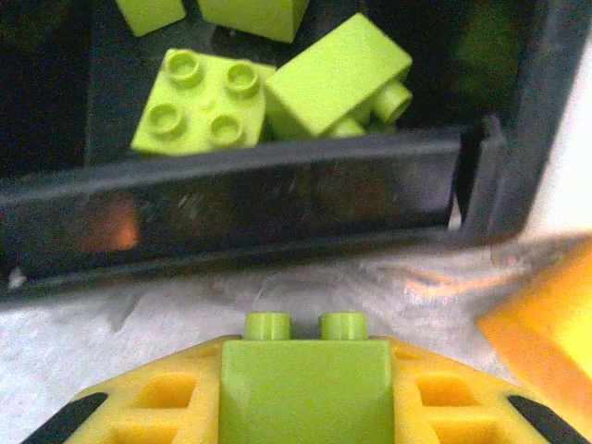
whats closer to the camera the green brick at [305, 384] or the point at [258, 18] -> The green brick at [305, 384].
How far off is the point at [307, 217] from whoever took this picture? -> 2.8 inches.
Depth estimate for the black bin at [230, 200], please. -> 2.7 inches.
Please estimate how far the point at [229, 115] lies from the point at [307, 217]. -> 1.5 inches.
